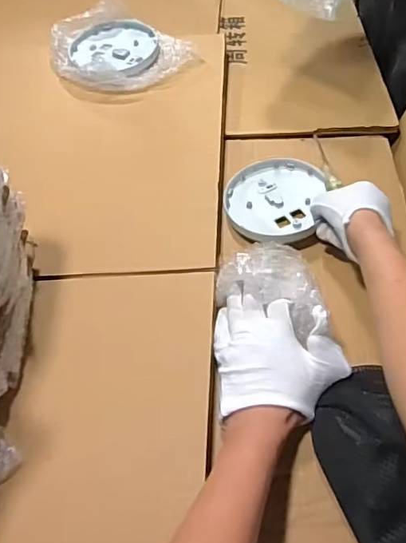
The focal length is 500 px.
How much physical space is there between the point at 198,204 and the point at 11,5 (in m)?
0.603

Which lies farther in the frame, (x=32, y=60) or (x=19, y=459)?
(x=32, y=60)

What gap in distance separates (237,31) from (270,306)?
0.565 metres

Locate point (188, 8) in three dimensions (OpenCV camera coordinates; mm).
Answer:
(-26, -490, 874)

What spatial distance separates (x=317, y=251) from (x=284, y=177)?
11.9cm

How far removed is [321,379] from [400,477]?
10.2cm

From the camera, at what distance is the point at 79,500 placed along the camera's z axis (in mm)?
493

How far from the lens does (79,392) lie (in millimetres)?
532

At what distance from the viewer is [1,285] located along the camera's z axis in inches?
19.80

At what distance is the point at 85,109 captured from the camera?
28.04 inches

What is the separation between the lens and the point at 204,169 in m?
0.631

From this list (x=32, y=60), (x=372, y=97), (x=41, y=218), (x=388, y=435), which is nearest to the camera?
(x=388, y=435)

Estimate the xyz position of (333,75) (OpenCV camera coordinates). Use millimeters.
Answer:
(213, -319, 748)

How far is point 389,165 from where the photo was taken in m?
0.645

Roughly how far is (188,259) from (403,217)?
0.274 m

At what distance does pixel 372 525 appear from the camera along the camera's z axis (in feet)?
1.364

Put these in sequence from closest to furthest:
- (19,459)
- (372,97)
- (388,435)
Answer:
1. (388,435)
2. (19,459)
3. (372,97)

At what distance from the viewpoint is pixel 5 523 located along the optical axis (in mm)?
474

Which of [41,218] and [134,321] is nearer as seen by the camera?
[134,321]

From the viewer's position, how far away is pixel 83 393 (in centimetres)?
53.2

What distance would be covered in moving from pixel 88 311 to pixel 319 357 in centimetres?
24.9

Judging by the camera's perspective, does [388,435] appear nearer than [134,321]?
Yes

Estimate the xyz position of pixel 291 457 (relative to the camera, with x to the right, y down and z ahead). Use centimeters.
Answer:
(8.5, 16.6, 47.9)
